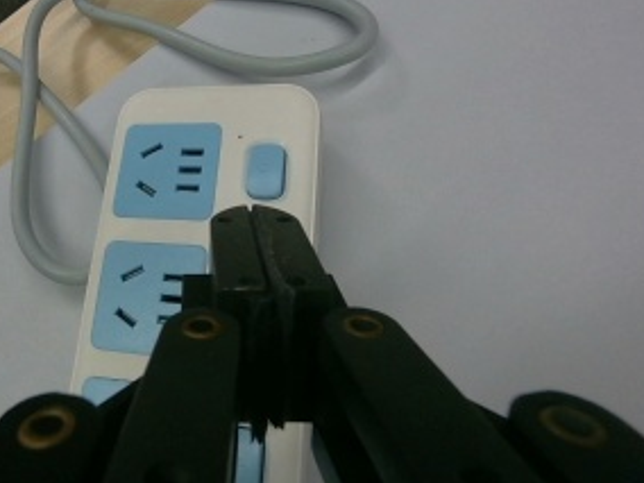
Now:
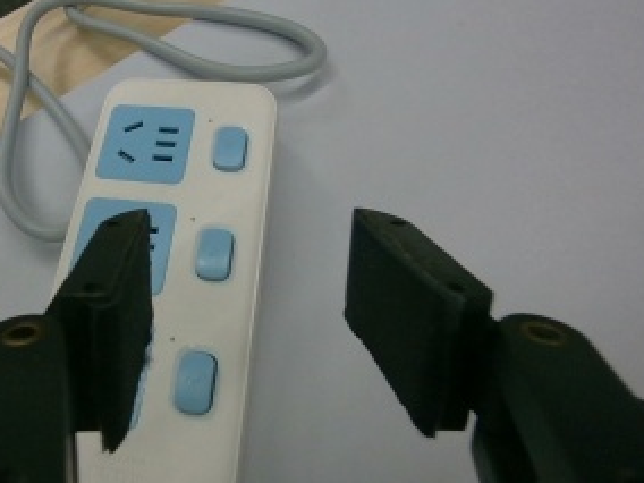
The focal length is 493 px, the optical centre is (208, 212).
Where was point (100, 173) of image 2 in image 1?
[119, 211]
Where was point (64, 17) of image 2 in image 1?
[74, 8]
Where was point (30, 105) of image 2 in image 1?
[45, 119]
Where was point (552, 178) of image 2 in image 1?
out of view
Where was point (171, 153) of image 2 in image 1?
[196, 181]
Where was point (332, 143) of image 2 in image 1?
[390, 142]
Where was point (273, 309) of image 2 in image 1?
hidden
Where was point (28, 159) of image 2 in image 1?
[46, 185]
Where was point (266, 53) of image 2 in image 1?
[304, 33]
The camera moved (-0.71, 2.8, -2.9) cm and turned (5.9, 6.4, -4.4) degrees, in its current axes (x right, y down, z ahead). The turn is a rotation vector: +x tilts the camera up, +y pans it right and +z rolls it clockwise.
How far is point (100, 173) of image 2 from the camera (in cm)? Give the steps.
Match in image 1: (119, 211)
Lens distortion: small
Without the rotation = (119, 211) rotated by (-5.9, -6.4, 4.4) degrees = (59, 253)
Disparity in y = 253 - 173 = 80 px
Pixels from centre = 253 - 212 = 41 px
Depth = (focal length * move down - pixels from centre * move ahead) / disparity = (493 * 2.8 - 41 * (-2.9)) / 80 = (1380.4 - (-118.9)) / 80 = 1499.3 / 80 = 18.7 cm
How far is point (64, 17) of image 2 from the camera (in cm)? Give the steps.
Match in image 1: (74, 8)
Lens distortion: small
Without the rotation = (74, 8) rotated by (-5.9, -6.4, 4.4) degrees = (34, 48)
Disparity in y = 48 - 17 = 31 px
Pixels from centre = 48 - 212 = -164 px
Depth = (focal length * move down - pixels from centre * move ahead) / disparity = (493 * 2.8 - (-164) * (-2.9)) / 31 = (1380.4 - 475.6) / 31 = 904.8 / 31 = 29.2 cm
